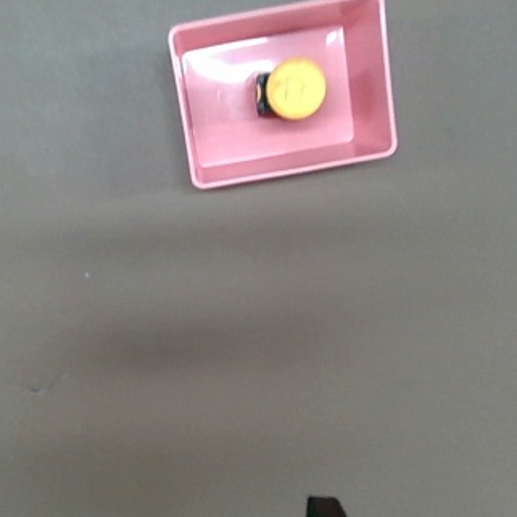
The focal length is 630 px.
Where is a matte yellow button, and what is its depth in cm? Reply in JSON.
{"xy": [297, 86], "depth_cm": 40.7}
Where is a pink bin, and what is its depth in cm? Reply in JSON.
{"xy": [235, 145], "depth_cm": 49.5}
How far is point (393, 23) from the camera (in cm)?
47.6
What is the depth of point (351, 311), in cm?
53.0
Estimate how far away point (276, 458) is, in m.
0.56
